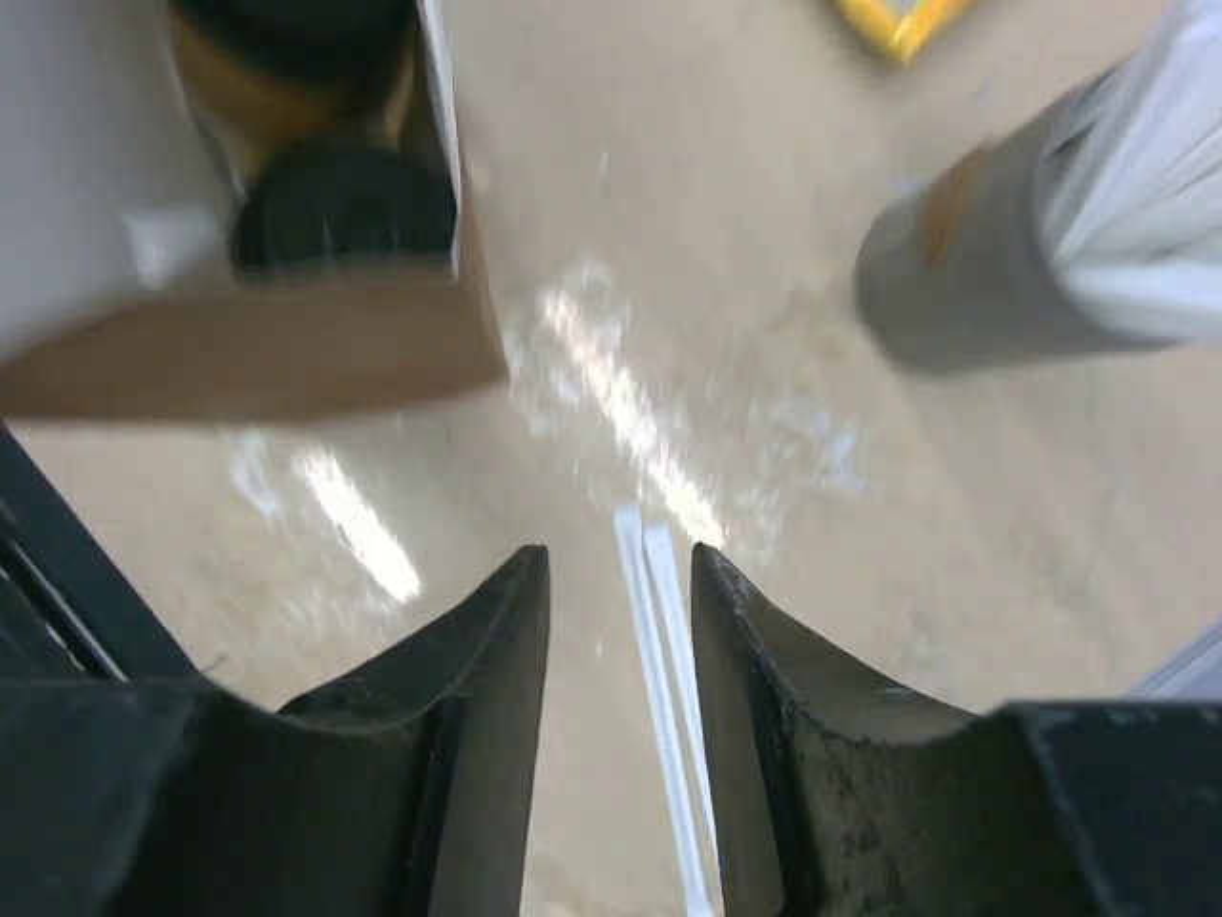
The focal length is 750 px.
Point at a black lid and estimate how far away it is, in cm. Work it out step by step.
Location: (337, 199)
Edge pixels: (243, 207), (452, 190)
Size in the image = sqrt((452 - 243)^2 + (207 - 190)^2) = 210 px
True size ≈ 7.1 cm
Depth = focal length * true size / size in the image = 750 * 7.1 / 210 = 25.4 cm
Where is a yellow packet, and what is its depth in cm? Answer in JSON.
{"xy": [888, 29], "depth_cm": 37.8}
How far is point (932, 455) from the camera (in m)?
0.422
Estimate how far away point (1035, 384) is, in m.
0.427
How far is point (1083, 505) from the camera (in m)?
0.435
